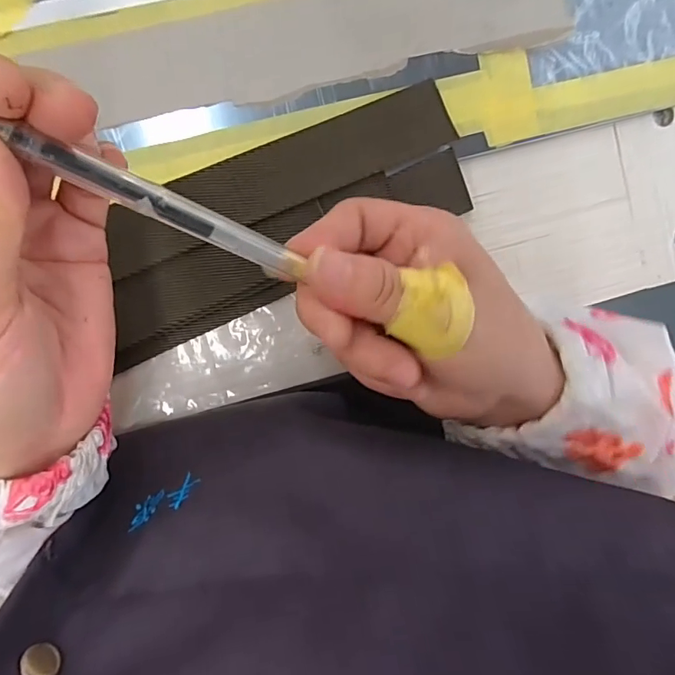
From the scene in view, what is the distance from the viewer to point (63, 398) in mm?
146

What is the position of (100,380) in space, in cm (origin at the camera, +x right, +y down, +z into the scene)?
(-8.2, 1.4, 15.9)

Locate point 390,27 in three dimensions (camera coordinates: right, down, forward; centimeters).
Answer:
(2.5, -15.6, 23.6)

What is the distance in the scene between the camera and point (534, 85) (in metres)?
0.256

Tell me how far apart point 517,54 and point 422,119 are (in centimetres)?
6.0

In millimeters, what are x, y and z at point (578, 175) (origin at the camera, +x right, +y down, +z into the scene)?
(131, -90, 275)

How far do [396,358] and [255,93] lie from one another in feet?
0.514

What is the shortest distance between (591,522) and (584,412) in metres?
0.040

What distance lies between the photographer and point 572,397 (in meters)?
0.193

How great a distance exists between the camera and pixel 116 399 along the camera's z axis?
245mm

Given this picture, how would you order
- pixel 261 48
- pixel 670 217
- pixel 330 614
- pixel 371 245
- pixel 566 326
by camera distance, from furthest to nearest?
pixel 670 217 → pixel 261 48 → pixel 566 326 → pixel 371 245 → pixel 330 614

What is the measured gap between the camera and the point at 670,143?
0.921ft

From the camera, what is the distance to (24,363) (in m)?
0.119

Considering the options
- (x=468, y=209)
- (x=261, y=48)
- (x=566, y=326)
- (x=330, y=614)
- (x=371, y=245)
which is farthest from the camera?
(x=468, y=209)

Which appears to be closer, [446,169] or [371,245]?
[371,245]

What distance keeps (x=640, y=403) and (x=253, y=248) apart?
0.533 feet

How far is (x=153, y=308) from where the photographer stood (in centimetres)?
23.5

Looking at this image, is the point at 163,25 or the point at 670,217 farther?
the point at 670,217

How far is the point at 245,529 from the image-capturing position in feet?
0.562

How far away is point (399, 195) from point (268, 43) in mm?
100

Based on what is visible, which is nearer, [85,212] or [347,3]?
[85,212]

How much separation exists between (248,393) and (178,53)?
0.576 ft

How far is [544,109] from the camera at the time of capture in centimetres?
25.9
